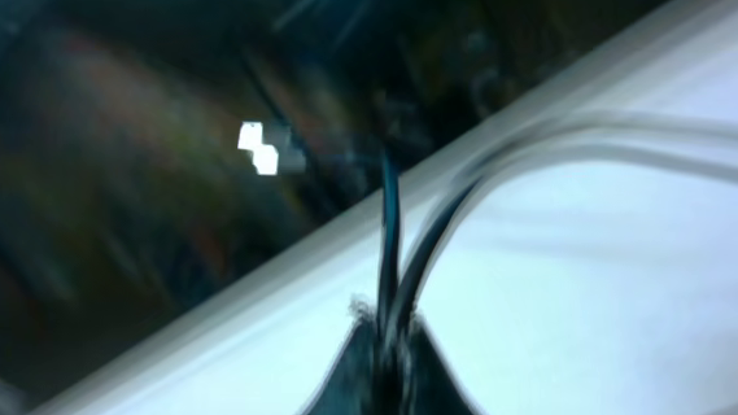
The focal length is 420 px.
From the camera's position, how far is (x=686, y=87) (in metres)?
0.299

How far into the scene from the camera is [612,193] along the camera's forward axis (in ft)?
1.030

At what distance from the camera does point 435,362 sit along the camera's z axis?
0.227 feet

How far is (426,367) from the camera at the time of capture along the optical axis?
68mm

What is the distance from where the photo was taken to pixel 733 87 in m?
0.289

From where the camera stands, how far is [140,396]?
0.462 meters
